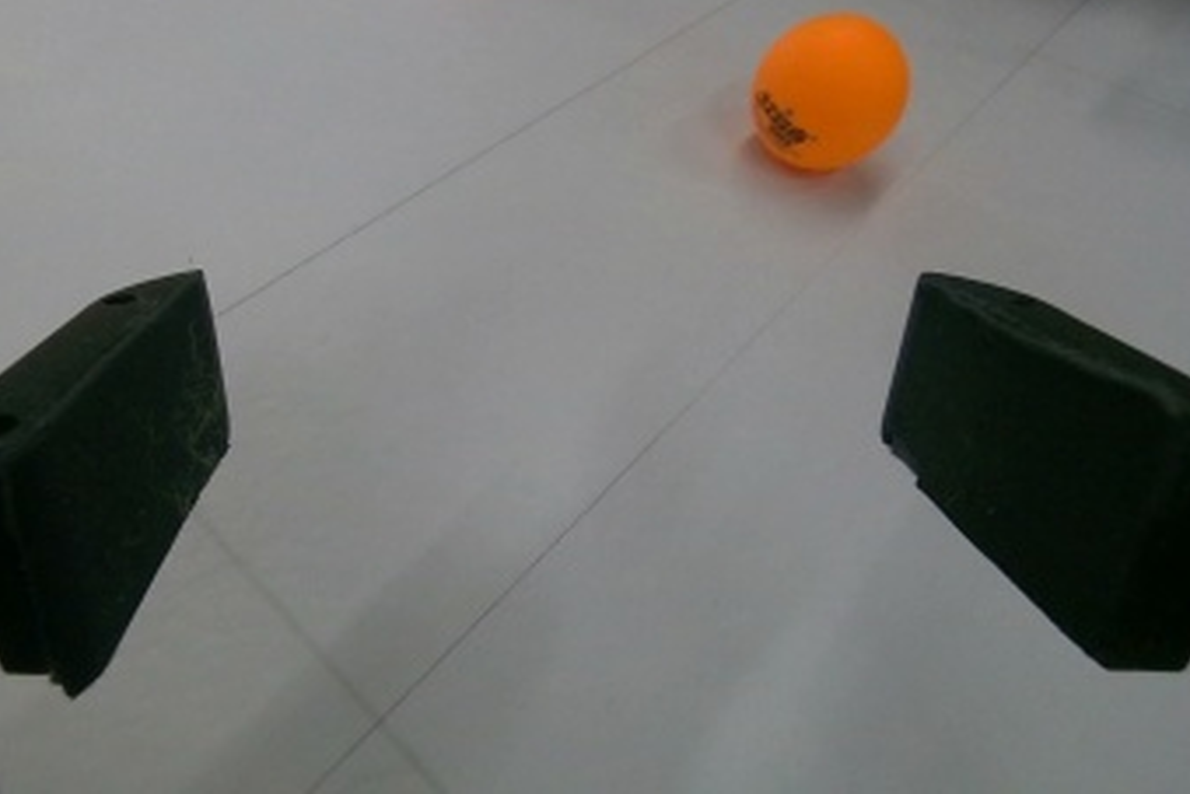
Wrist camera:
Jaw opening for the orange ball? Use a full sentence. To fit around the orange ball, the fingers should spread 1.5 inches.
